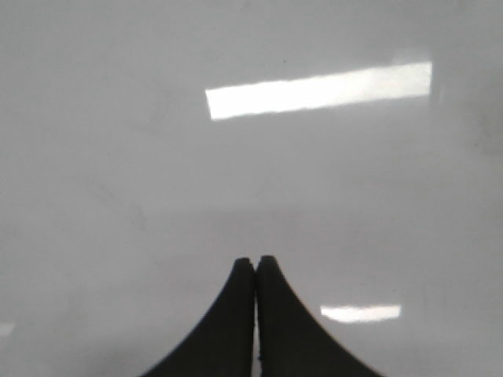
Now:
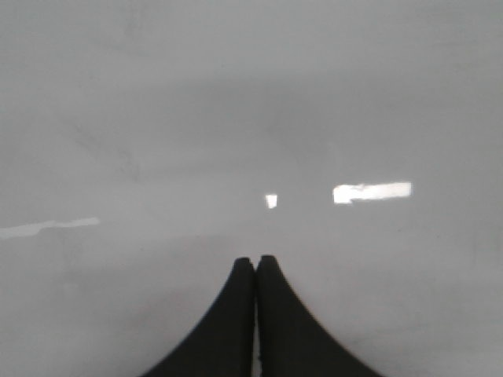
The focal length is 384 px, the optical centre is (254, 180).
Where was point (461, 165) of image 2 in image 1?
[413, 233]
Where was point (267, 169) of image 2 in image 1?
[254, 227]
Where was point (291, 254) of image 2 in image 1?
hidden
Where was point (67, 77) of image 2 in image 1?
[100, 145]
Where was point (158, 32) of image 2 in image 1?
[177, 117]
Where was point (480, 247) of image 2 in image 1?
[433, 305]
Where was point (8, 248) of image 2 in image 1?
[17, 285]
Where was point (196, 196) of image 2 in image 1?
[192, 247]
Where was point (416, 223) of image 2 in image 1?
[379, 281]
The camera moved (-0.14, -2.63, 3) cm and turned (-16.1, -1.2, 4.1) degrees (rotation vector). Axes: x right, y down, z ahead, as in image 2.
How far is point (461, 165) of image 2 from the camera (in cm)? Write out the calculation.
Match in image 1: (413, 233)
Lens distortion: small
Corrected for the turn = (413, 233) rotated by (16.1, 1.2, -4.1) degrees = (423, 112)
Disparity in y = 112 - 165 = -53 px
Pixels from centre = 112 - 180 = -68 px
Depth = (focal length × move down - pixels from centre × move ahead) / disparity = (384 × (-2.63) - (-68) × 3) / (-53) = (-1009.92 - (-204)) / (-53) = -805.92 / (-53) = 15.2 cm
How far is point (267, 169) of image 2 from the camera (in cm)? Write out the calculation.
Match in image 1: (254, 227)
Lens distortion: small
Corrected for the turn = (254, 227) rotated by (16.1, 1.2, -4.1) degrees = (262, 118)
Disparity in y = 118 - 169 = -51 px
Pixels from centre = 118 - 180 = -62 px
Depth = (focal length × move down - pixels from centre × move ahead) / disparity = (384 × (-2.63) - (-62) × 3) / (-51) = (-1009.92 - (-186)) / (-51) = -823.92 / (-51) = 16.2 cm
